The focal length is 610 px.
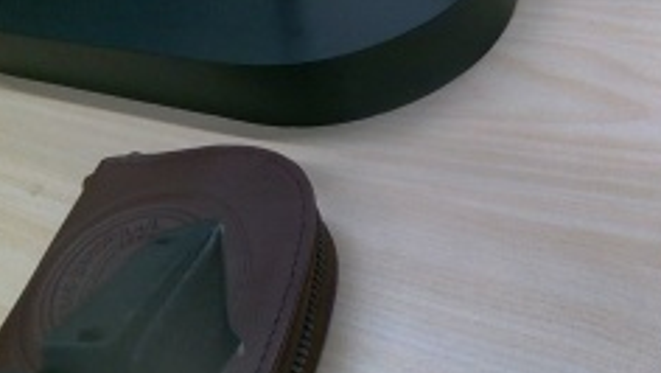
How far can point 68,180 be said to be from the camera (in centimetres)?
24.3

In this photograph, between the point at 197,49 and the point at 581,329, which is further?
the point at 197,49

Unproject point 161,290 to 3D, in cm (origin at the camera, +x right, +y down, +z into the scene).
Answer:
(-2.1, 1.3, 7.9)

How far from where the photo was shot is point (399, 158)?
205mm

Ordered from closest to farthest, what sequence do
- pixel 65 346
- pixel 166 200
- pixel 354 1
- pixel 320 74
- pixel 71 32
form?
pixel 65 346
pixel 166 200
pixel 320 74
pixel 354 1
pixel 71 32

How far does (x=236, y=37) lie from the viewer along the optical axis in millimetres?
271

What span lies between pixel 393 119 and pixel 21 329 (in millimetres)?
131

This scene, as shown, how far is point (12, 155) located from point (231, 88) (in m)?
0.104

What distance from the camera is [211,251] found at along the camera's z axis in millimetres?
93

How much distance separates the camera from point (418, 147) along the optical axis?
0.674 ft

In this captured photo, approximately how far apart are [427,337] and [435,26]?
102 mm

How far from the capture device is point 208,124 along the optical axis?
0.241m

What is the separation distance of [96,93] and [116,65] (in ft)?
0.107

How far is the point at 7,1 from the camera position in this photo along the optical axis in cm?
35.4

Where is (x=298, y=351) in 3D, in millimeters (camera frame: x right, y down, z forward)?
(-8, 41, 151)

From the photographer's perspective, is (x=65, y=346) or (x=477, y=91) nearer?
(x=65, y=346)

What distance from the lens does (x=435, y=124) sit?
21.0 cm
